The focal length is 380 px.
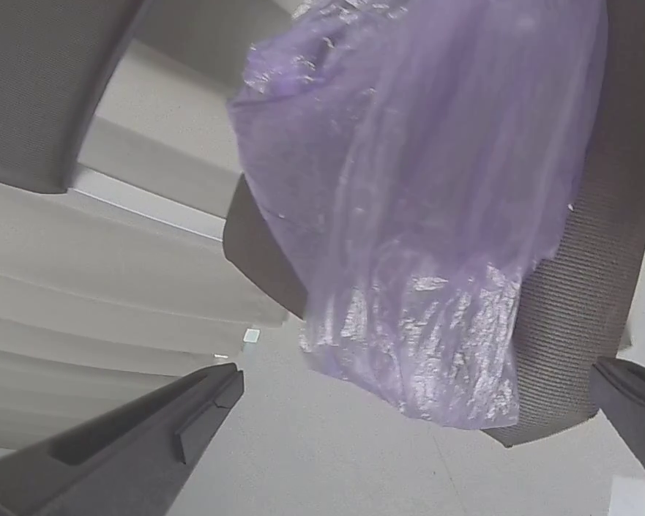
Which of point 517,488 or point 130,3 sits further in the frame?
point 517,488

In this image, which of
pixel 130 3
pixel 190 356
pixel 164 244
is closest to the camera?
pixel 130 3

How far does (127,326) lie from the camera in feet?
2.903

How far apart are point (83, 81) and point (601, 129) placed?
39.4cm

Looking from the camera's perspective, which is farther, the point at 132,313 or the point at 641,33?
the point at 132,313

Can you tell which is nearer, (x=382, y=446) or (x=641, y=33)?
(x=641, y=33)

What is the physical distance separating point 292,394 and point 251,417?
0.195 metres

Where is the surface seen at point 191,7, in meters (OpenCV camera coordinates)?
(-0.185, -0.310, 0.423)

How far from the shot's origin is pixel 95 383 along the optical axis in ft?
3.764

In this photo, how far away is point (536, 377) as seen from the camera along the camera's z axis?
0.146 m

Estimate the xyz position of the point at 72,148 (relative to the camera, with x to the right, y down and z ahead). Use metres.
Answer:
(-0.231, -0.087, 0.315)

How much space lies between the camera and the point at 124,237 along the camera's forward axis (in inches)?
27.62

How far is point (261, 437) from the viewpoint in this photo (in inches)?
38.62

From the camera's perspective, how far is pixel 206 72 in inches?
19.15

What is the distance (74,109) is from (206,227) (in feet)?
0.585

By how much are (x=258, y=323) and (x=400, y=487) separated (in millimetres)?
506

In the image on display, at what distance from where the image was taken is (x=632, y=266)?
131 millimetres

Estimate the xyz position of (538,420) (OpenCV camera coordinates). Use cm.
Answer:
(9.0, 7.5, 14.6)

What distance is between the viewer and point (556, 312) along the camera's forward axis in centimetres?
14.3

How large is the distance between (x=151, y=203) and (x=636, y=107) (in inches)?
16.50

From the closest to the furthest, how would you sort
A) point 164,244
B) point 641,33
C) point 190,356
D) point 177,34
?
point 641,33, point 177,34, point 164,244, point 190,356

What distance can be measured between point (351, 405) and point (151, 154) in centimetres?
59.8

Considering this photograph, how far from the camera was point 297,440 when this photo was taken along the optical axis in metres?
0.873
